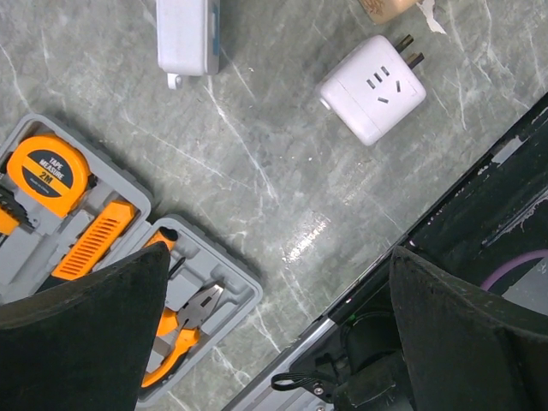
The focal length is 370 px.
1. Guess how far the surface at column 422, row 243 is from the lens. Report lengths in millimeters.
353 mm
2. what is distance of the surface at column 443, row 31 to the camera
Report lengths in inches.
12 in
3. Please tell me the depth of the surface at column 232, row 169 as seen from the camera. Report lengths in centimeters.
33 cm
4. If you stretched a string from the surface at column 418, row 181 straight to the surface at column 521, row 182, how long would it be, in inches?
4 in
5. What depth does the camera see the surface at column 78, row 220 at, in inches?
13 in
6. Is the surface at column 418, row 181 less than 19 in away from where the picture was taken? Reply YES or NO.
YES
